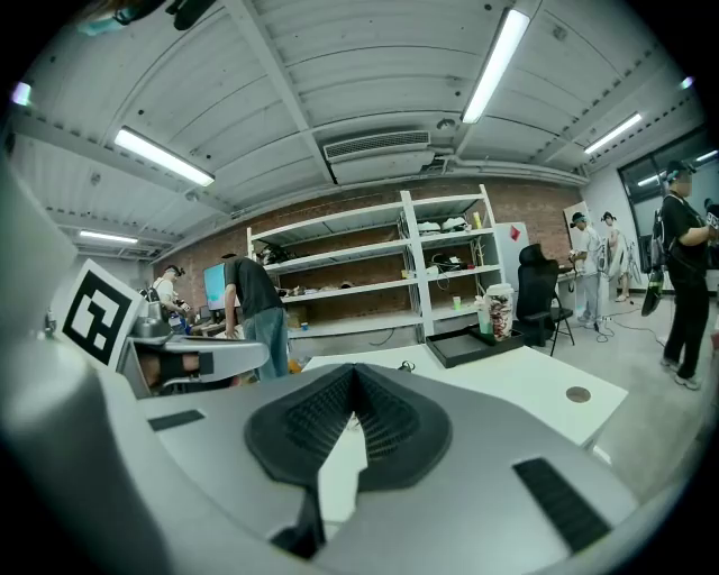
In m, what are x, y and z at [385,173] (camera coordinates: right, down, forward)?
(0.394, -1.554, 2.122)

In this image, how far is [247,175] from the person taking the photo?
1.999 metres

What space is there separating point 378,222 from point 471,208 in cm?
144.7

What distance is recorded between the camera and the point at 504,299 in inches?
17.61

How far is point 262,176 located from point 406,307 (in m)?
2.886

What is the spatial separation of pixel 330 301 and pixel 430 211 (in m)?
1.830

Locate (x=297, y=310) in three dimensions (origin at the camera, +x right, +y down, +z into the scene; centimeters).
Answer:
(-79.2, 34.5, 213.6)

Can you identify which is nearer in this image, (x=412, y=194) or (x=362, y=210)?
(x=362, y=210)

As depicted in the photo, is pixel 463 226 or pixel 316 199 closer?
pixel 463 226

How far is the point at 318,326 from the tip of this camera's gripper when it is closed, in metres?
2.094

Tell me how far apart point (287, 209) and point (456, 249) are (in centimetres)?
269.0

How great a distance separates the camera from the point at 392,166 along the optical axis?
1988 millimetres

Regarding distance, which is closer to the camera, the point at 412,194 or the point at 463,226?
the point at 463,226

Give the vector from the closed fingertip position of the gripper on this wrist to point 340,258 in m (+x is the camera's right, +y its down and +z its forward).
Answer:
(-0.207, -0.376, 2.035)

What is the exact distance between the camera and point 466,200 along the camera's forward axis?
1.666 meters

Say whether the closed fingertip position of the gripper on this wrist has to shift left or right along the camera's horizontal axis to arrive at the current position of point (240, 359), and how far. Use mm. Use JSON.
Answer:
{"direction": "left", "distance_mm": 98}

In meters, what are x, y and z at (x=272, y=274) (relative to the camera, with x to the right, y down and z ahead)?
(-1.294, -0.146, 2.420)

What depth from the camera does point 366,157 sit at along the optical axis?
1.813 meters

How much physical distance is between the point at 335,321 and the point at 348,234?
4.104 ft

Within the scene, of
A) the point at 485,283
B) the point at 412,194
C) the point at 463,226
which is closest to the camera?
the point at 463,226

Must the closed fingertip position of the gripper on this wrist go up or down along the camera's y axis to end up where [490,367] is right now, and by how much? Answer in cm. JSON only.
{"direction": "down", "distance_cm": 18.5}

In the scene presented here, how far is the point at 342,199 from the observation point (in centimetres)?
242.5

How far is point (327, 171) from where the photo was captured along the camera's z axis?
2.109m

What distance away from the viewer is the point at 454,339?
0.628 metres

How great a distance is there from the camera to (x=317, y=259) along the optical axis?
71.78 inches

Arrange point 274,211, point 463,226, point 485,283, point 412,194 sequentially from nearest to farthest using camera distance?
point 463,226 < point 485,283 < point 412,194 < point 274,211

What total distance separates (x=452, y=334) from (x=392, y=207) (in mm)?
1480
